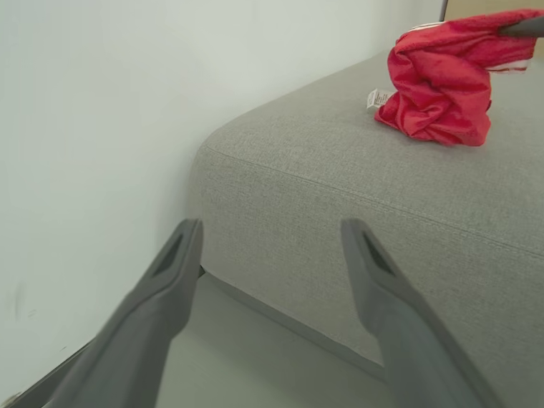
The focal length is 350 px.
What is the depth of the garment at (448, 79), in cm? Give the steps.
True span ≈ 14.8 cm
Edges: (419, 139), (479, 16)
Apparent span = √((479 - 419)² + (139 - 16)²) = 137 px
Depth = focal length × true span / apparent span = 350 × 14.8 / 137 = 37.8 cm
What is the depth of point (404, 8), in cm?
125.4
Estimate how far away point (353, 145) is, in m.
0.451
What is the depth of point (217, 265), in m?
0.564
